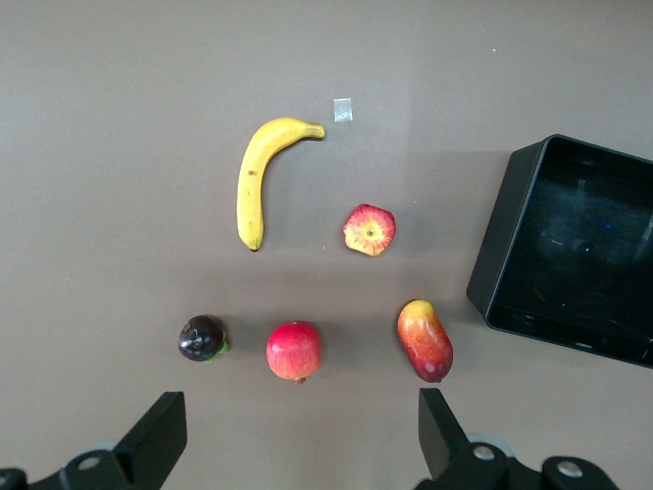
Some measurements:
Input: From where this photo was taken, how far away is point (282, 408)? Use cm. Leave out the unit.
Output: 60.8
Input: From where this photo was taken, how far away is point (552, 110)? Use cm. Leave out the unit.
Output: 53.7
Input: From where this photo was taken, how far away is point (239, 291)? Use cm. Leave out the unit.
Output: 57.5
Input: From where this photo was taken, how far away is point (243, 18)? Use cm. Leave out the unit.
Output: 51.2
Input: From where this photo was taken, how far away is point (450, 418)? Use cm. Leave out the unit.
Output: 12.5
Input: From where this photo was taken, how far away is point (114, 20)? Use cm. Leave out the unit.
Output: 51.0
